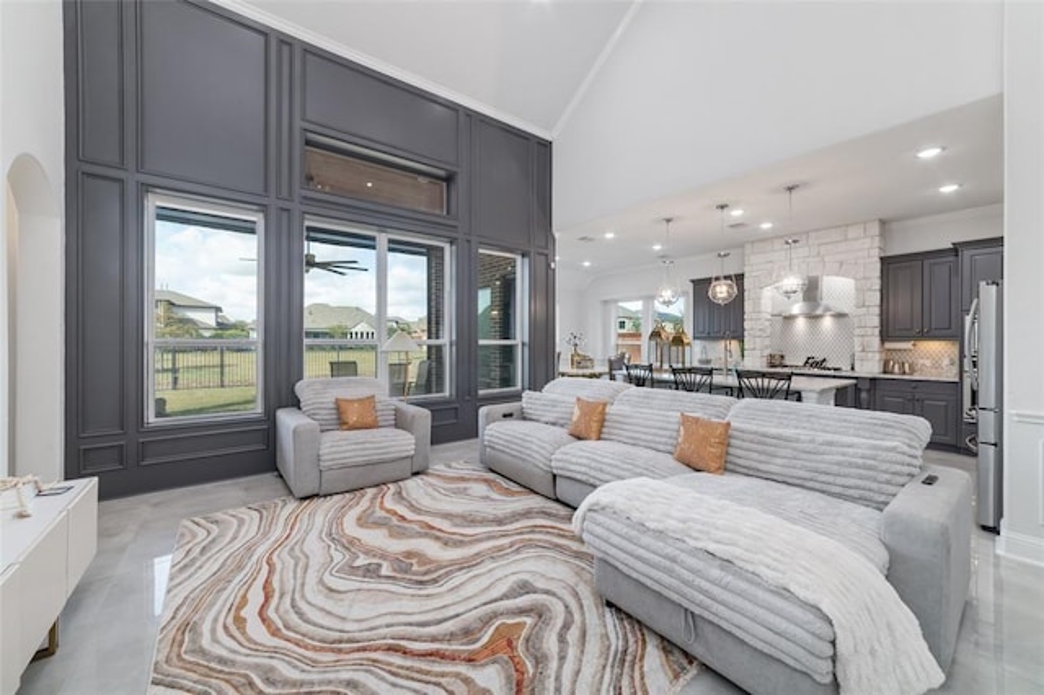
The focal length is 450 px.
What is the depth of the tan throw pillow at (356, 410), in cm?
397.6
